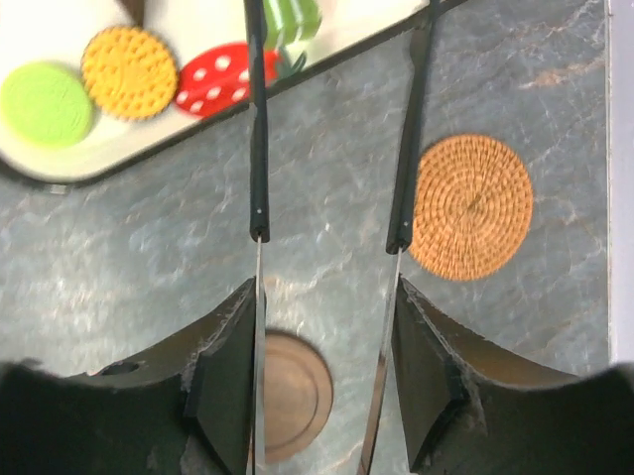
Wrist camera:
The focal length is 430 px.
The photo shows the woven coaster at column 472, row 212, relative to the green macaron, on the right.
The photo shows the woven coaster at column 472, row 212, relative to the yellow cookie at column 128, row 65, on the right.
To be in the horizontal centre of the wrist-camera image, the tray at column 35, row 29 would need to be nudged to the right.
